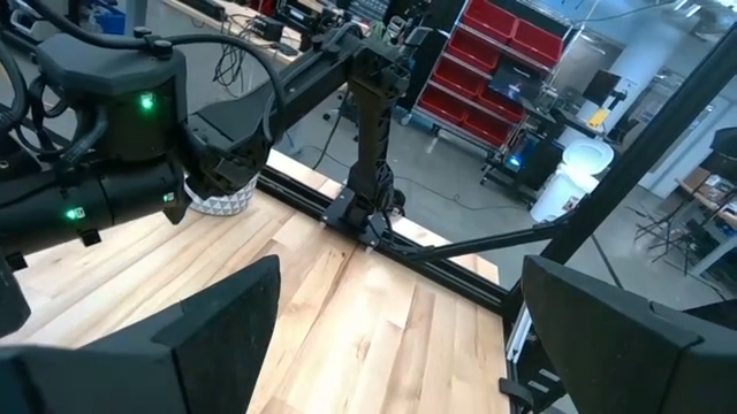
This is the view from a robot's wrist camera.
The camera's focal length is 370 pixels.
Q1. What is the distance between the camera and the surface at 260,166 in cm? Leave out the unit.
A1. 36

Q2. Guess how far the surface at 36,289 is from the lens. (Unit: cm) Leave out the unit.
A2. 43

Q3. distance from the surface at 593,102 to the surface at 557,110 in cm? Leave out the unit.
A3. 34

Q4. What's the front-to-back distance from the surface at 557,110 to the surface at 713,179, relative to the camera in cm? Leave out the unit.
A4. 61

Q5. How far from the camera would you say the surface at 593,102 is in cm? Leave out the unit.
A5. 372

